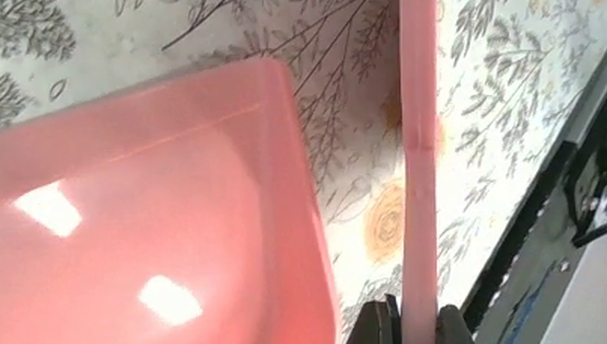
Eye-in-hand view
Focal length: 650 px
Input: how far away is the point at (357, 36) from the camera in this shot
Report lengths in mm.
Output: about 256 millimeters
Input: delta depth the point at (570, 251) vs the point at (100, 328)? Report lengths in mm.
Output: about 301 millimeters
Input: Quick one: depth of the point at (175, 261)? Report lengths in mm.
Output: about 213 millimeters
